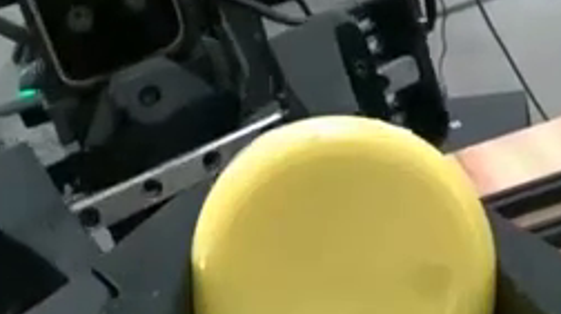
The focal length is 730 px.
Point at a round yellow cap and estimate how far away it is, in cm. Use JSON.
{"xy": [343, 241], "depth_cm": 7.7}
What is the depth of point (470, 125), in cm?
190.1
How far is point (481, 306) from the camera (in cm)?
7.6
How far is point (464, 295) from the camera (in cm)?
7.6
